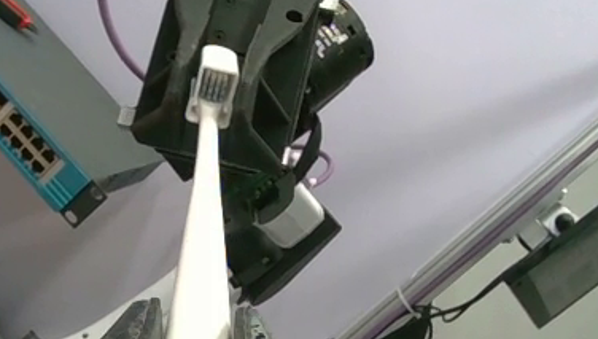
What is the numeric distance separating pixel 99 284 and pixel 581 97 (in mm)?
657

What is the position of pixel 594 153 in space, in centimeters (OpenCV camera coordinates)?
(34.7, -1.8, 85.2)

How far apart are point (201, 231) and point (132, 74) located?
2.295 feet

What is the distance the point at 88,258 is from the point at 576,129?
0.64 m

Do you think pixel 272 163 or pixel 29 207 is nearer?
pixel 272 163

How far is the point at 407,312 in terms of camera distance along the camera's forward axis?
0.87m

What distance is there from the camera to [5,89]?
1.846ft

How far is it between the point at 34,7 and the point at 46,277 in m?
0.36

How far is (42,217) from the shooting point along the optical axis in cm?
88.9

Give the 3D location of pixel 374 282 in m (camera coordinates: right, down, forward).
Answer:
(0.095, 0.147, 0.901)

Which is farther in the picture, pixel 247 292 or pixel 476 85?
pixel 476 85

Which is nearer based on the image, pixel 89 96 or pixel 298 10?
pixel 298 10

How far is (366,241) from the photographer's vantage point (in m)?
0.89

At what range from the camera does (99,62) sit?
0.86m

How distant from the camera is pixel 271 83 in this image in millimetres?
311

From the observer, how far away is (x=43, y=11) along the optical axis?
857 millimetres

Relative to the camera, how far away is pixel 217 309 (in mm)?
135
